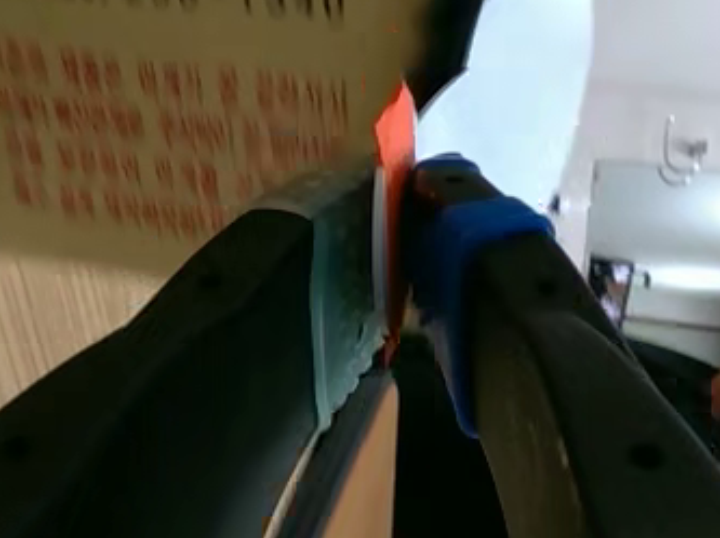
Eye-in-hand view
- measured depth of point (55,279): 237 millimetres
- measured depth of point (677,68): 2199 millimetres
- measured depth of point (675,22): 1953 millimetres
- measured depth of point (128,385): 76 millimetres
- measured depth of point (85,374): 77 millimetres
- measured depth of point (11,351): 226 millimetres
